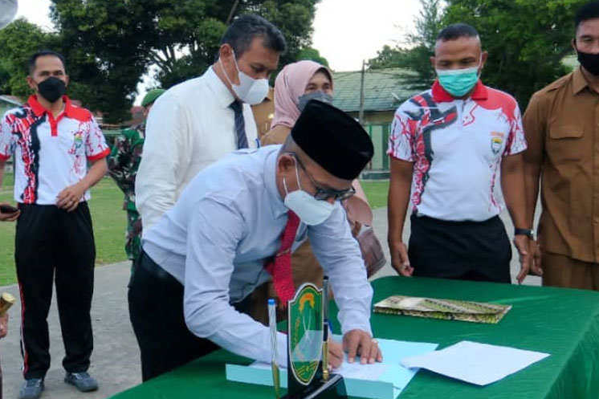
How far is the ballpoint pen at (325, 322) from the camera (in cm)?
160.1
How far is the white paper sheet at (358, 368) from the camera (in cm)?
172.4
